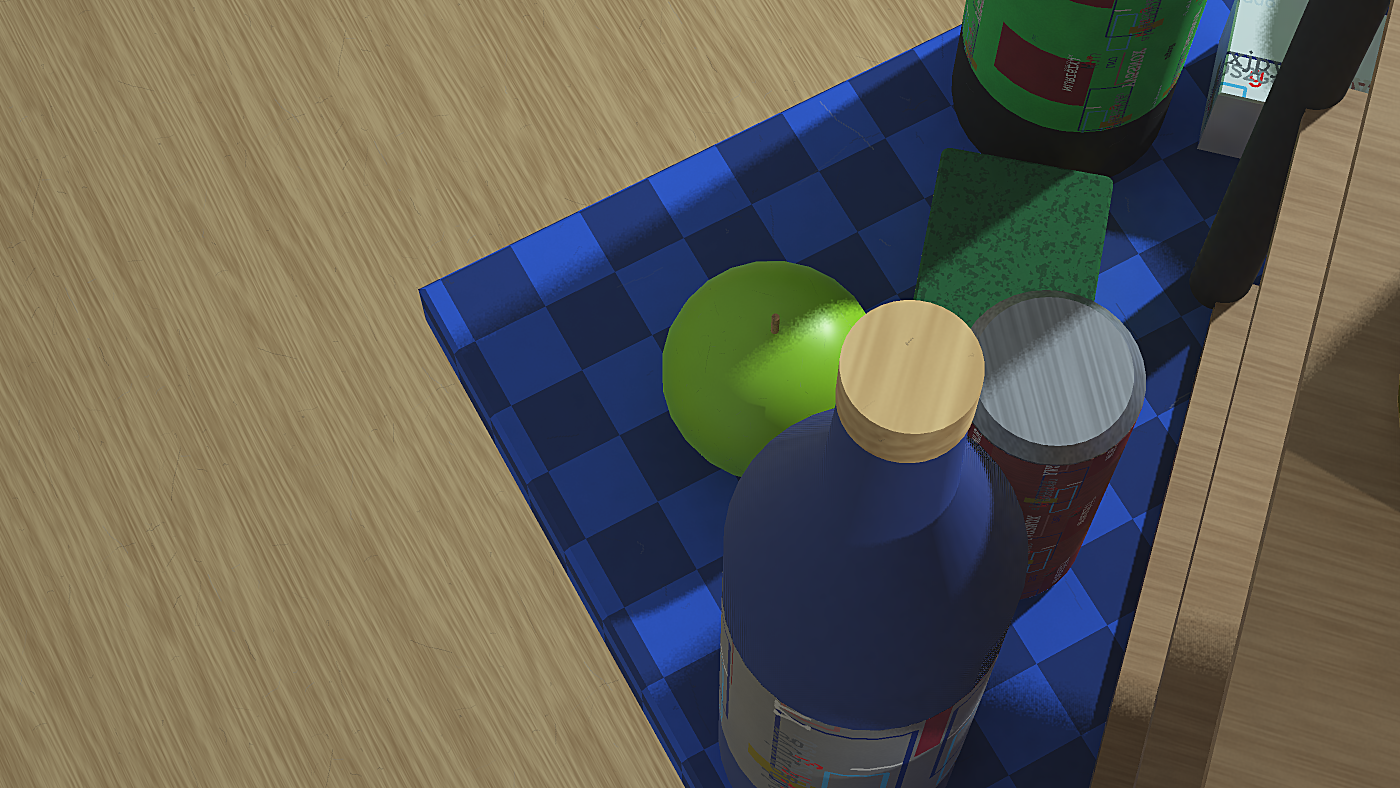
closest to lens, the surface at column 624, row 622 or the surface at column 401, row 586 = the surface at column 624, row 622
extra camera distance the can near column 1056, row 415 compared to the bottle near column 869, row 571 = 4 inches
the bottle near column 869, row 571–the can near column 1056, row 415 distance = 5 inches
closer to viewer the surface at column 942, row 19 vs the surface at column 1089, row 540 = the surface at column 1089, row 540
